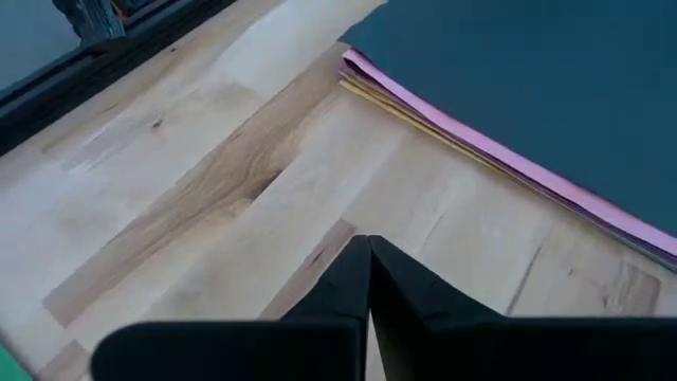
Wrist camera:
Measured from the camera, the farther of the surface at x=159, y=22 and the surface at x=258, y=201 is the surface at x=159, y=22.
The camera is separated from the surface at x=520, y=301 by 164 mm.
The depth of the surface at x=603, y=180 is 187 mm.
Between the surface at x=560, y=107 and the surface at x=479, y=252, the one closer to the camera is the surface at x=479, y=252.
The distance from the camera to the surface at x=244, y=192 comes out to 191 mm.
